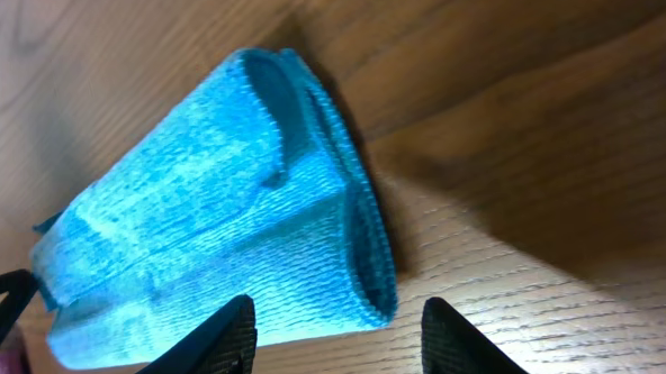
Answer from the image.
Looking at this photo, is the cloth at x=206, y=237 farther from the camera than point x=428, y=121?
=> Yep.
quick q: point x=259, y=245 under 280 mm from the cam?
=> Yep.
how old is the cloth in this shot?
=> can't tell from a photo
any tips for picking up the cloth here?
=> Pinch a raised fold gently and lift slowly so it doesn't slip out.
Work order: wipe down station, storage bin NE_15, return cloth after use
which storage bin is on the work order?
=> NE_15
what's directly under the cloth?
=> a brown wood-look surface
